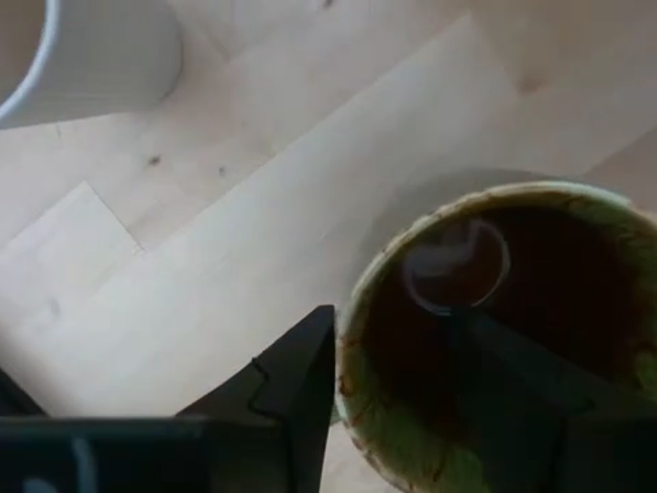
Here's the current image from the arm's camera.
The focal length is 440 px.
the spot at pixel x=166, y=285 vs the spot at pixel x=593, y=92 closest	The spot at pixel x=593, y=92.
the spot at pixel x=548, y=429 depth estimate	6.1 centimetres.
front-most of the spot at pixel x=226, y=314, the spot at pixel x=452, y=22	The spot at pixel x=452, y=22.
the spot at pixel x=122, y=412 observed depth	25.8 centimetres.
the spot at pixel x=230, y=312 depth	23.7 centimetres.
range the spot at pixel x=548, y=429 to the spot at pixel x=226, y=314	19.6 centimetres.
